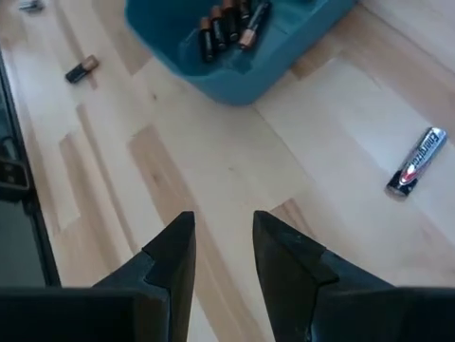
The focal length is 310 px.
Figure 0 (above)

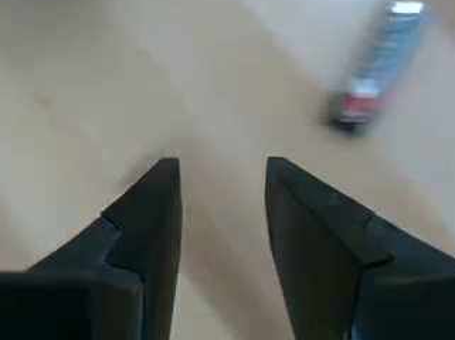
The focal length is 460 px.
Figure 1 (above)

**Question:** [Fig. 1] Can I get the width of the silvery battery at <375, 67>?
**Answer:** I'd put it at 0.6in.

